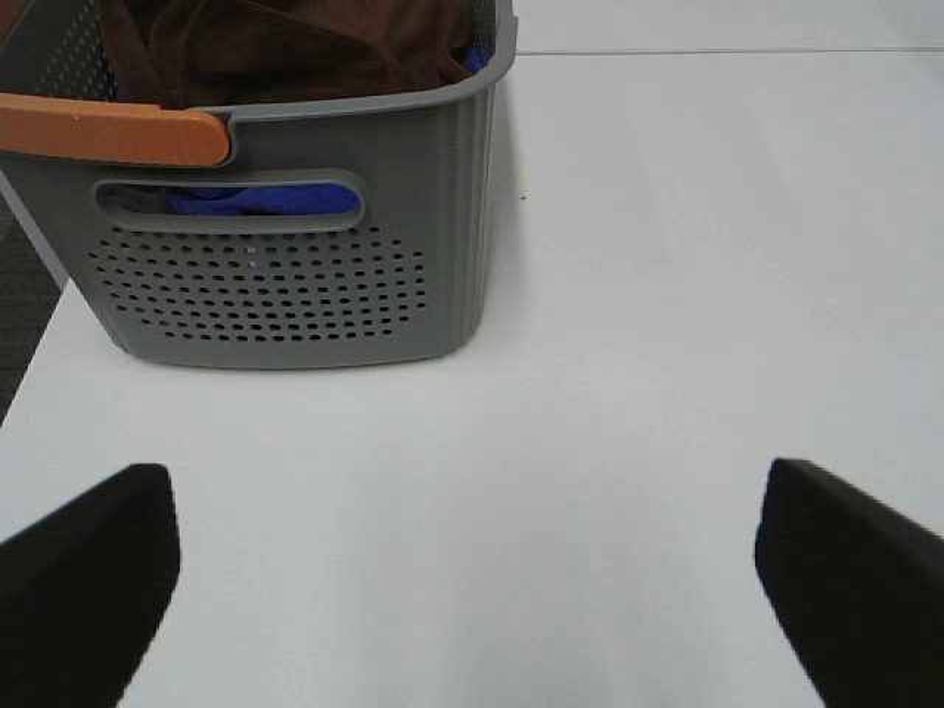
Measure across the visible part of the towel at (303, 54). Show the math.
True size ≈ 24.0 cm
Endpoints: (106, 54), (463, 54)
Size in the image = 463 - 106 = 357 px
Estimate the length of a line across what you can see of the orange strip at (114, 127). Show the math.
True size ≈ 2.5 cm
Endpoints: (112, 162), (117, 102)
Size in the image = sqrt((117 - 112)^2 + (162 - 102)^2) = 60 px
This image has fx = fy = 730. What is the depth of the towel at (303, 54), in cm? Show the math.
Distance from the camera = focal length * true size / size in the image = 730 * 24.0 / 357 = 49.1 cm
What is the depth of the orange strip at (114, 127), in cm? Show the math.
Distance from the camera = focal length * true size / size in the image = 730 * 2.5 / 60 = 30.4 cm
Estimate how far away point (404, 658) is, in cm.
33.9
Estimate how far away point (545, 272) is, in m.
0.505
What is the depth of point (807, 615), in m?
0.108
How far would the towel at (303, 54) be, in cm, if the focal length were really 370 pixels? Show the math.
Distance from the camera = focal length * true size / size in the image = 370 * 24.0 / 357 = 24.9 cm
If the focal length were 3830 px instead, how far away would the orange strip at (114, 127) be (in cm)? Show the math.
Distance from the camera = focal length * true size / size in the image = 3830 * 2.5 / 60 = 159.6 cm
